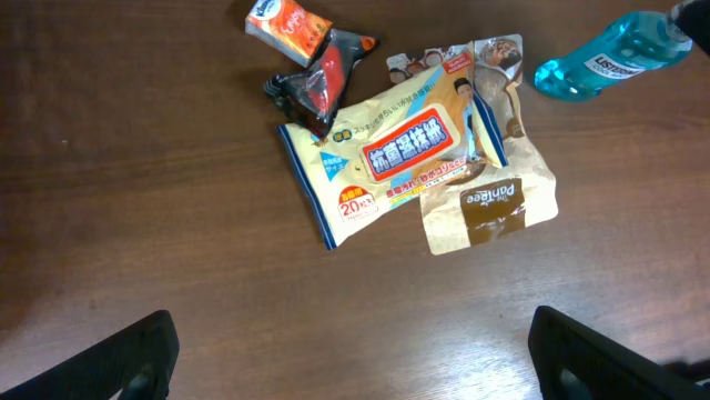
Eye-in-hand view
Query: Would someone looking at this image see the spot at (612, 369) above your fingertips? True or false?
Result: false
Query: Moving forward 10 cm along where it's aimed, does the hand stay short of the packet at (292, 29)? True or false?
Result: true
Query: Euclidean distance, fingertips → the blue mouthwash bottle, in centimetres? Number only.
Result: 39.7
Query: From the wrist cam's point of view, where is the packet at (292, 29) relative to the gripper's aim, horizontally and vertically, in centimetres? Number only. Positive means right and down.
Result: -6.3, -6.8
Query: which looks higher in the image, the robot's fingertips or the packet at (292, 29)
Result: the packet at (292, 29)
